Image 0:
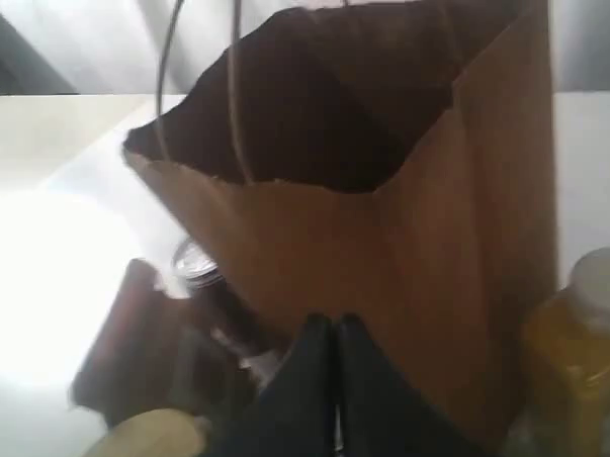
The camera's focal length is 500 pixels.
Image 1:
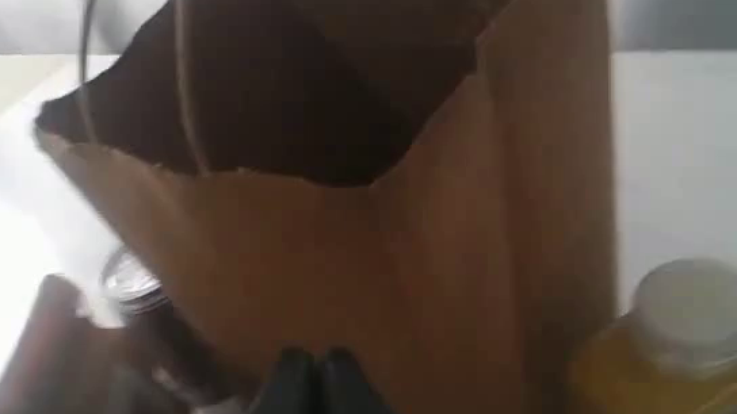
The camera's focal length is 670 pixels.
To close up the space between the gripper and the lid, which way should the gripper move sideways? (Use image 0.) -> right
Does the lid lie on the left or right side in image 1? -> right
